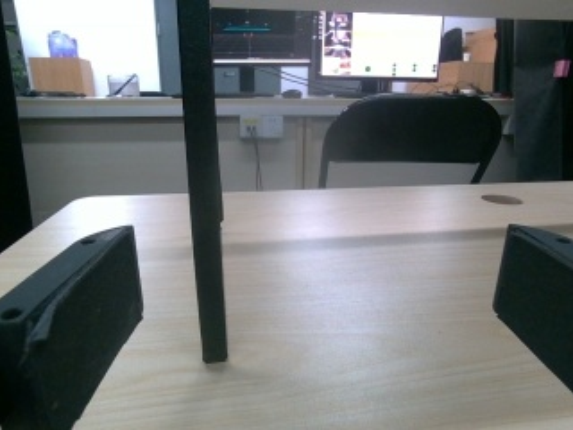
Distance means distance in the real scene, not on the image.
[request] From the point at x=301, y=129, how far is the point at x=500, y=126? Use a full sentence.
[reply] The point at x=301, y=129 and the point at x=500, y=126 are 0.77 m apart.
[request] From the point at x=240, y=101, how far is the point at x=33, y=43? Use a full sentence.
[reply] The point at x=240, y=101 and the point at x=33, y=43 are 3.67 m apart.
[request] From the point at x=51, y=94, how far is the point at x=407, y=285? Use a full sentence.
[reply] The point at x=51, y=94 and the point at x=407, y=285 are 1.86 m apart.
